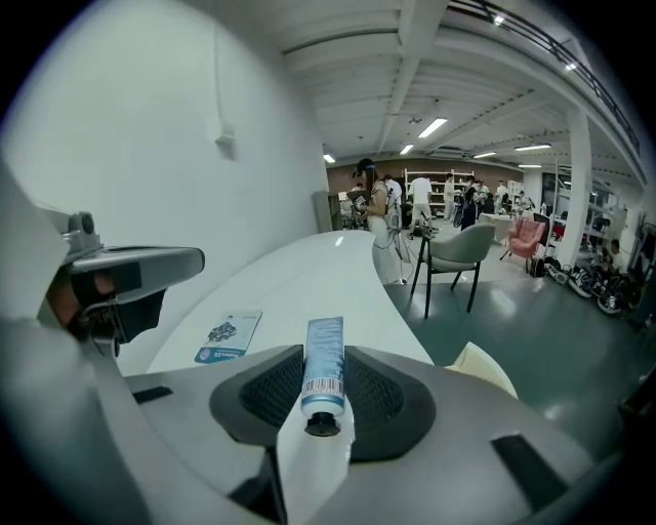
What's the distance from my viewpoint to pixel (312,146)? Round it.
147 cm.
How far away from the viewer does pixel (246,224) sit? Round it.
64 cm.
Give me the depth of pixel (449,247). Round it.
83 cm.
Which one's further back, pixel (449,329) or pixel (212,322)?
Pixel (449,329).
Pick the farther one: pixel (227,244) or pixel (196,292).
Pixel (227,244).
